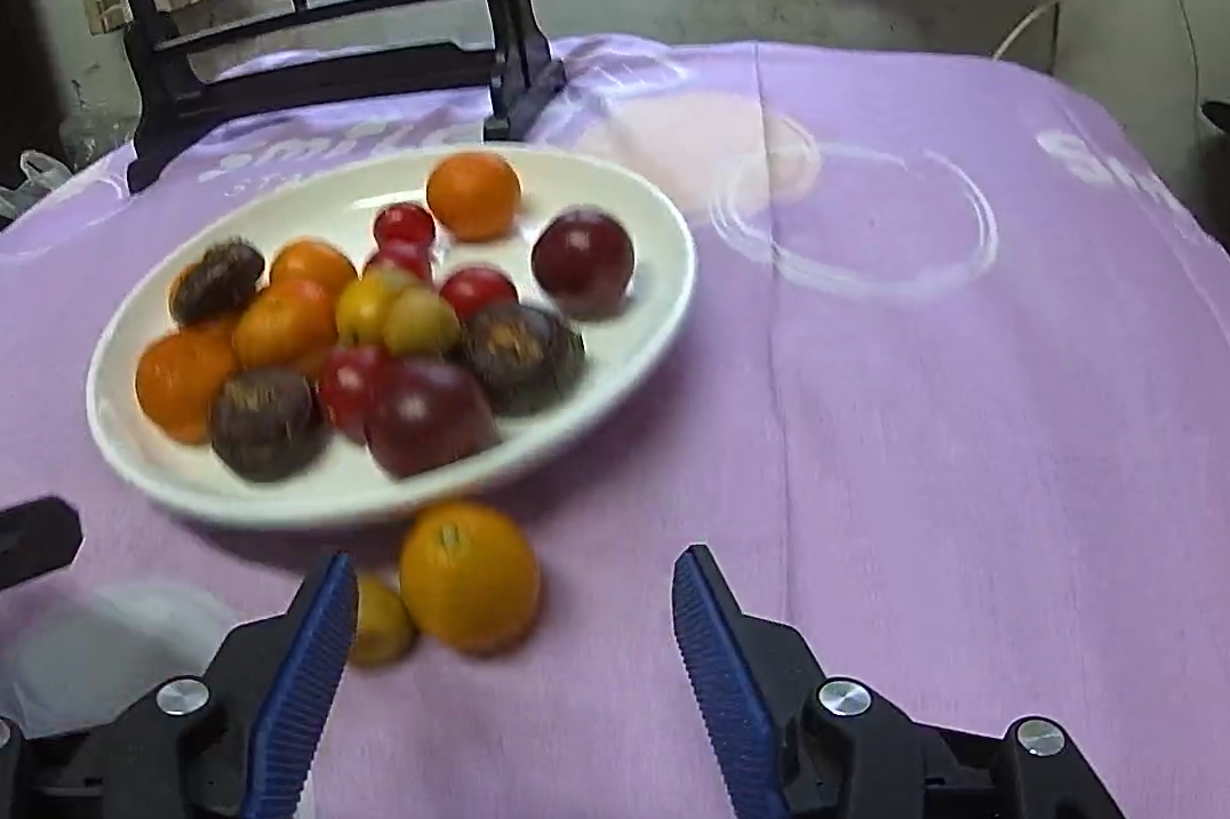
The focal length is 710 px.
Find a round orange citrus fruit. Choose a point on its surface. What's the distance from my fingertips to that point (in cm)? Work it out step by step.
Where the fingertips would meet: at (523, 577), depth ~ 12.9 cm
Round orange citrus fruit: at (471, 573), depth ~ 16.5 cm
Ahead = object depth - fingertip depth = 16.5 - 12.9 = 3.6 cm
Right of the fingertips ~ -1.2 cm
Down from the fingertips ~ 0.9 cm
Straight-line distance = sqrt(ahead**2 + right**2 + down**2) = sqrt(3.6**2 + (-1.2)**2 + 0.9**2) = 3.9 cm
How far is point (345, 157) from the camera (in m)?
0.460
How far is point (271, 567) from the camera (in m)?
0.215
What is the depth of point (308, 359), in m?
0.261
